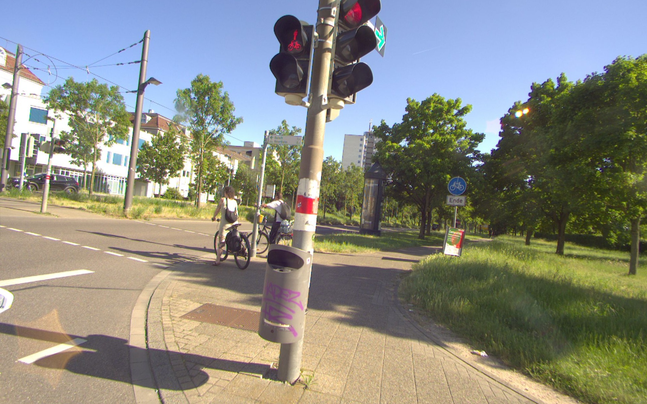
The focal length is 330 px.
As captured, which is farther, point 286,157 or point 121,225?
point 286,157

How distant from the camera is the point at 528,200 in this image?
23156 millimetres

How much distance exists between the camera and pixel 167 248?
903cm

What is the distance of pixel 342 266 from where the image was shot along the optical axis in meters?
9.10

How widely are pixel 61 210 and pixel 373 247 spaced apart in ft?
44.7

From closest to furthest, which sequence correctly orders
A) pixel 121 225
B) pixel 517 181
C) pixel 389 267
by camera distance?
pixel 389 267, pixel 121 225, pixel 517 181

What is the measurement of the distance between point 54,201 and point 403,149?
21865mm

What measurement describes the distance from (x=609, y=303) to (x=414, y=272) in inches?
156

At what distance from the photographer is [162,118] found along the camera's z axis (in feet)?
219

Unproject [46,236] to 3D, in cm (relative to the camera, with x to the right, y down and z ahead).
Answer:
(-698, 61, 834)

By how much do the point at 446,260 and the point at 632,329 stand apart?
4247mm

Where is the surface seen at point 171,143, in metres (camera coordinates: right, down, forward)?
(-22.48, -9.55, 48.69)

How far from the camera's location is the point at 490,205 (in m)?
28.5

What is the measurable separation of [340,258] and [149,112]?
238 ft

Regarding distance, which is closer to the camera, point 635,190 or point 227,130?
point 635,190

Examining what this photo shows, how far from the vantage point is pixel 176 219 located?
681 inches

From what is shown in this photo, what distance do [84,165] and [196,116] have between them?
27977 mm

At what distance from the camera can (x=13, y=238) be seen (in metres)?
7.52

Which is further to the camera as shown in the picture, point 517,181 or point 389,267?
point 517,181

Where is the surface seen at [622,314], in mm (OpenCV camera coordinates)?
(5381, 1799, 6014)

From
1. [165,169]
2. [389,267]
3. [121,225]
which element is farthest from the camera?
[165,169]

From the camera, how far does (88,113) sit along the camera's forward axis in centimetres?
2464

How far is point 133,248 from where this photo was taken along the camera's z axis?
826 centimetres
